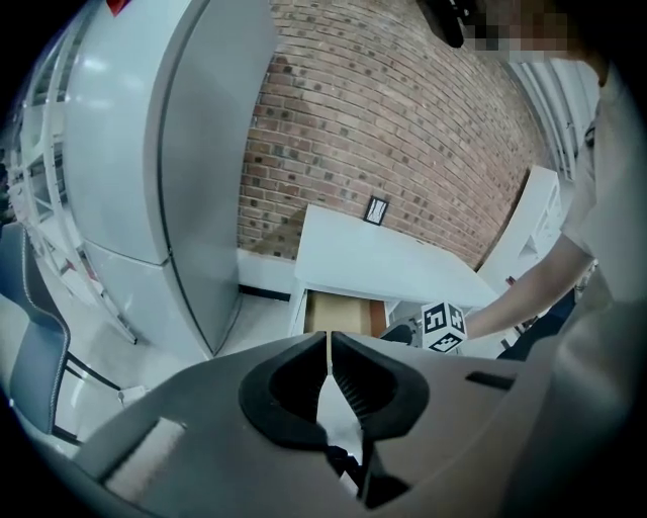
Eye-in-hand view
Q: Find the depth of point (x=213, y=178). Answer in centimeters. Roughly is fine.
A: About 41 cm
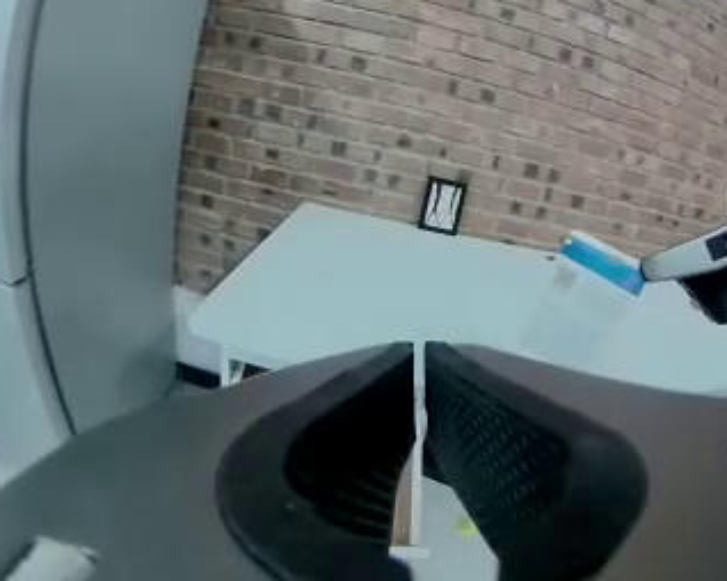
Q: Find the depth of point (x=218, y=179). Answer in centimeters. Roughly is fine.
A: About 95 cm
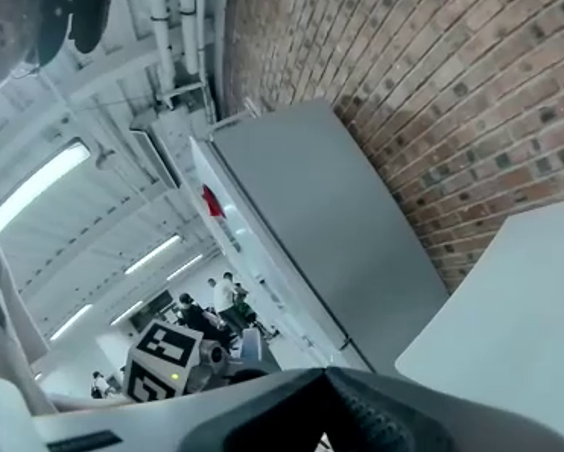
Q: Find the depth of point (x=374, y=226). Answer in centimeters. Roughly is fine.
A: About 81 cm
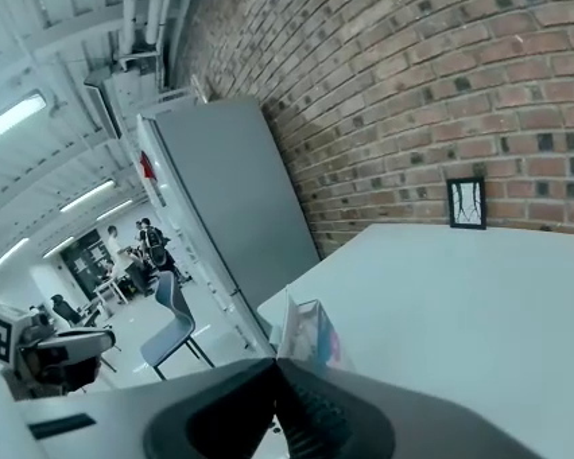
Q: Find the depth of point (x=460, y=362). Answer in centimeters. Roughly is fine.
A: About 21 cm
